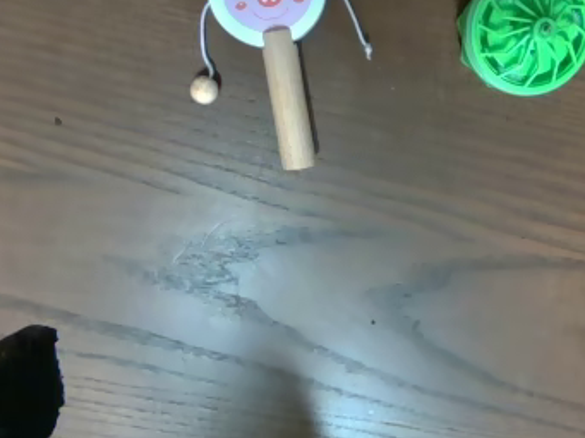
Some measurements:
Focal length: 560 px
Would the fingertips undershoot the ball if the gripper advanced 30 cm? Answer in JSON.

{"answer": false}

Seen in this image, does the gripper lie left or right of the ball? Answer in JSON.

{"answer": "left"}

